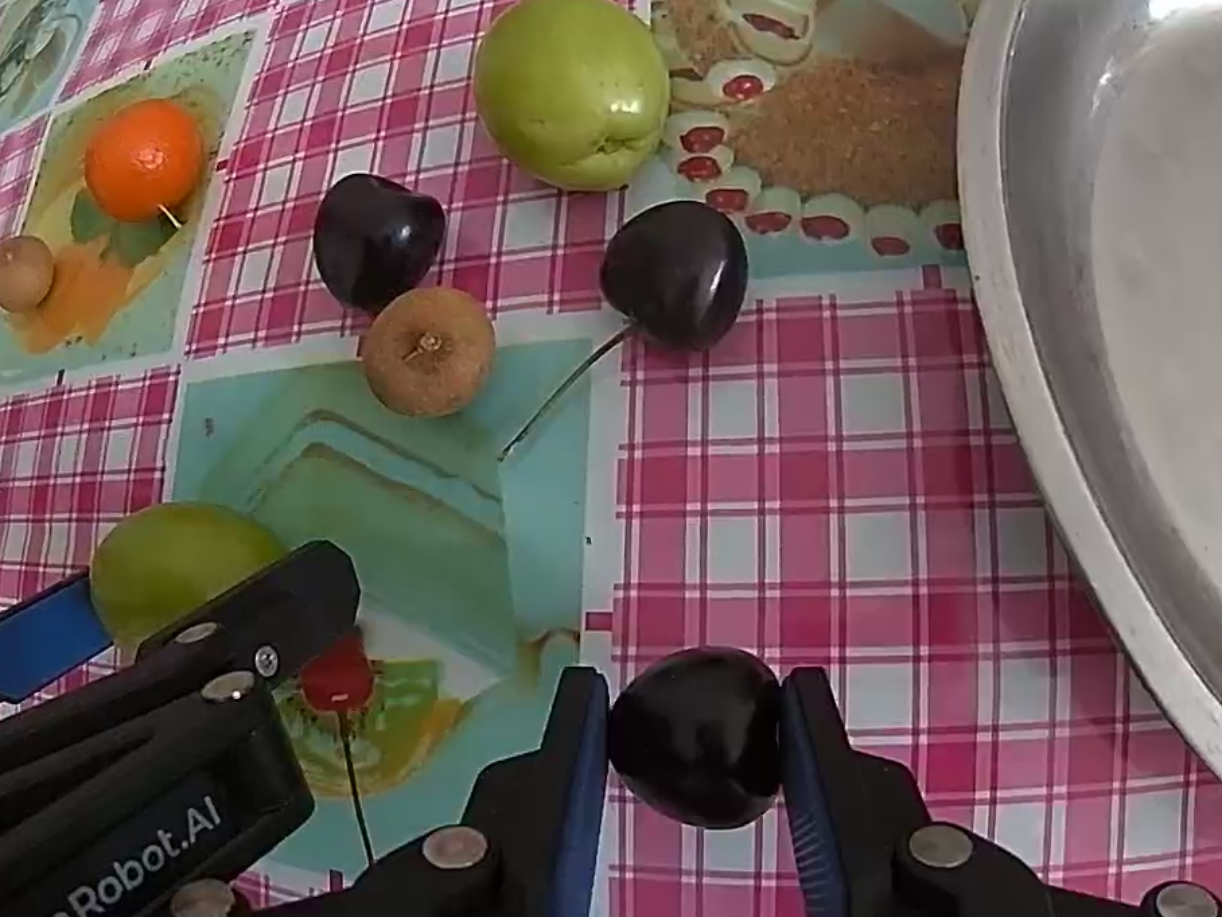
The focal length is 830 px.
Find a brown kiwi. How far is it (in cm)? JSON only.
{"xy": [429, 349], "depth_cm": 14.3}
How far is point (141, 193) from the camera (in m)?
0.18
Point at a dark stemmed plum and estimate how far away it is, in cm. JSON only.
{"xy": [377, 233], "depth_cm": 15.3}
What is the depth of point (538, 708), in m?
0.15
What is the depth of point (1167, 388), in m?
0.13
